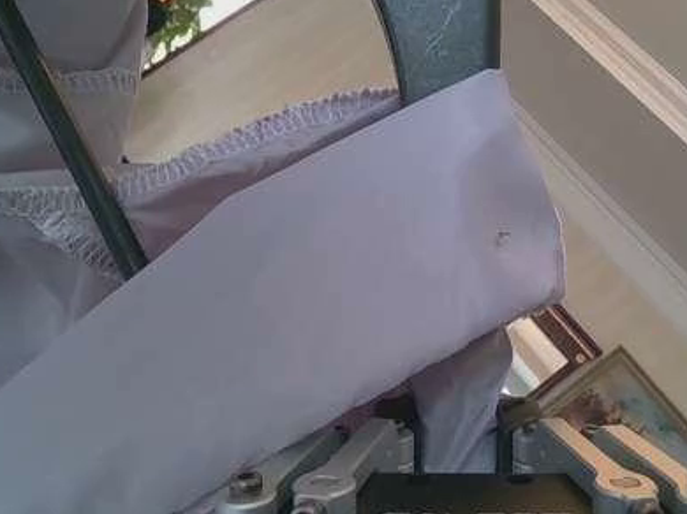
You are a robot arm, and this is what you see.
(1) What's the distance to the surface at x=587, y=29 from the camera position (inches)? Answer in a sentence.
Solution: From the lens, the surface at x=587, y=29 is about 113.9 in away.
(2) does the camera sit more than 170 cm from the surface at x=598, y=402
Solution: yes
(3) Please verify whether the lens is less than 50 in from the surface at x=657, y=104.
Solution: no
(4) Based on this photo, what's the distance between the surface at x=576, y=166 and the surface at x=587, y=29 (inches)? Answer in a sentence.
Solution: The straight-line distance between the surface at x=576, y=166 and the surface at x=587, y=29 is 39.6 in.
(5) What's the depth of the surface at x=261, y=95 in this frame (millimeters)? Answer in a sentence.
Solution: Seen from the camera, the surface at x=261, y=95 lies at a depth of 4364 mm.
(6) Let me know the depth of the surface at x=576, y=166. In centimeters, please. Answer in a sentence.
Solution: The depth of the surface at x=576, y=166 is 373.9 cm.
